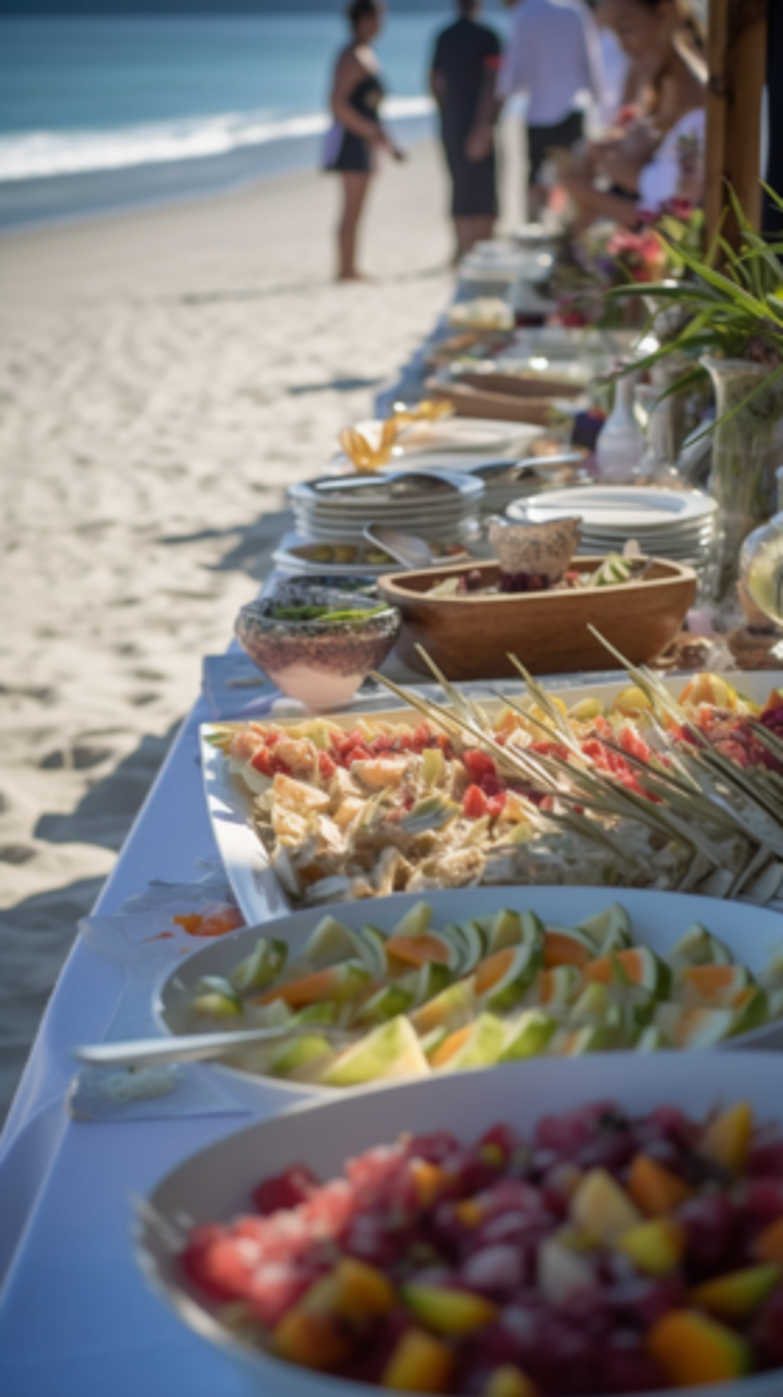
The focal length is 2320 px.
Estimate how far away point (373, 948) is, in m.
1.915
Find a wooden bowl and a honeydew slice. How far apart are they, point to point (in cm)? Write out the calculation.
Wooden bowl: pixel (538, 621), depth: about 268.6 cm
Honeydew slice: pixel (322, 984), depth: about 185.7 cm
Gap across the image: about 38.9 cm
Depth gap = 268.6 - 185.7 = 82.9 cm
Straight-line distance = sqrt(gap across the image^2 + depth gap^2) = sqrt(38.9^2 + 82.9^2) = 91.6 cm
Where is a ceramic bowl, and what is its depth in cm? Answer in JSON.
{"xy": [317, 644], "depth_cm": 255.3}
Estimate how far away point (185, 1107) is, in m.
1.884
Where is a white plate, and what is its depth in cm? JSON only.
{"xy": [625, 507], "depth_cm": 313.3}
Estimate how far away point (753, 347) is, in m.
2.748
